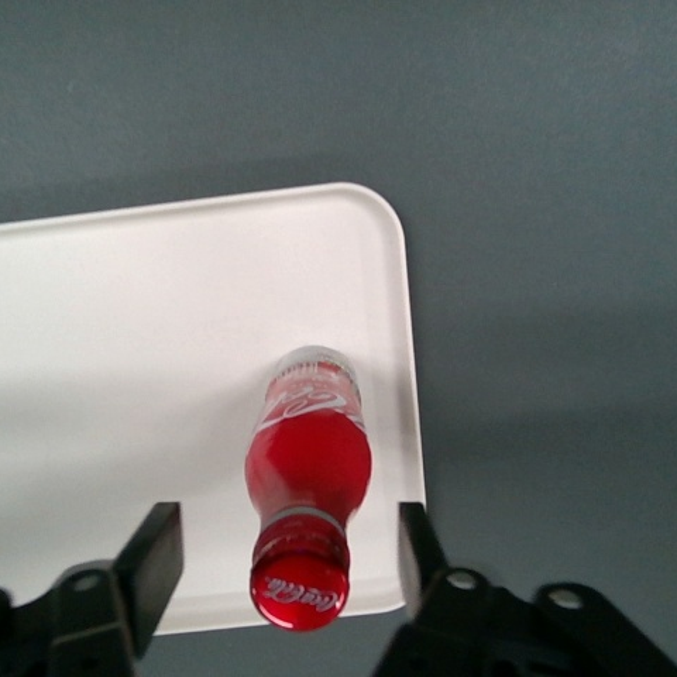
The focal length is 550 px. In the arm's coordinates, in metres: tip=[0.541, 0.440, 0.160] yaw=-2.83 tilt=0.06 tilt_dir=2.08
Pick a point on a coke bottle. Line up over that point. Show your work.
Coke bottle: pixel (310, 474)
Spot straight below the gripper: (288, 465)
Error right in the picture ≈ 0.008 m
Error up in the picture ≈ -0.004 m
Picture right, in the arm's axes = (cos(yaw), sin(yaw)) = (cos(-2.83), sin(-2.83)) = (-0.952, -0.307)
Picture up, in the arm's axes = (-sin(yaw), cos(yaw)) = (0.307, -0.952)
Move = error right × picture right + error up × picture up = 0.008 × (-0.952, -0.307) + (-0.004) × (0.307, -0.952) = (-0.009, 0.001) m
Goal = tip + move = (0.541, 0.440) + (-0.009, 0.001) = (0.532, 0.441) m
Distance to move = √((-0.009)² + 0.001²) = 0.009 m
Lined up before the move (within 0.02 m)? 0.009 < 0.02, so yes
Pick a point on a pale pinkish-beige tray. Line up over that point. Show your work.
Pale pinkish-beige tray: pixel (72, 353)
Spot straight below the gripper: (288, 465)
Error right in the picture ≈ -0.134 m
Error up in the picture ≈ 0.016 m
Picture right, in the arm's axes = (cos(yaw), sin(yaw)) = (cos(-2.83), sin(-2.83)) = (-0.952, -0.307)
Picture up, in the arm's axes = (-sin(yaw), cos(yaw)) = (0.307, -0.952)
Move = error right × picture right + error up × picture up = -0.134 × (-0.952, -0.307) + 0.016 × (0.307, -0.952) = (0.132, 0.026) m
Goal = tip + move = (0.541, 0.440) + (0.132, 0.026) = (0.673, 0.466) m
Distance to move = √(0.132² + 0.026²) = 0.135 m
Lined up before the move (within 0.02 m)? 0.135 ≥ 0.02, so no
